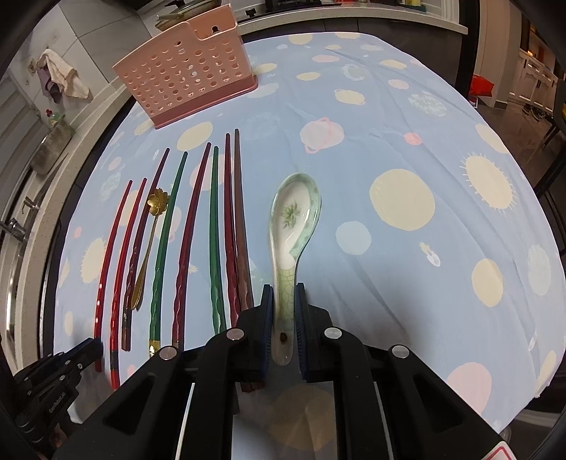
Question: Need depth of the point at [403, 153] from the camera. (Unit: centimeters)
Answer: 16 centimetres.

Question: What is the depth value of the point at [391, 292]? (Unit: centimeters)
Answer: 12 centimetres.

Question: If I drew a straight line from the point at [154, 318] to the point at [374, 269], how long would it be? (Unit: centimeters)
Answer: 17 centimetres.

Question: Based on this photo, what's the distance between the point at [391, 292] and the point at [427, 114]? (Unit: centimeters)
Answer: 20 centimetres.

Question: What is the range offset of the point at [427, 114] behind the point at [392, 340]? (Unit: centimeters)
Answer: 7 centimetres.

Question: distance camera the point at [154, 318]
(Unit: centimeters)
Answer: 15 centimetres.

Question: Checking: how far is the point at [369, 242] from my camera right now? (Unit: centimeters)
Answer: 14 centimetres.

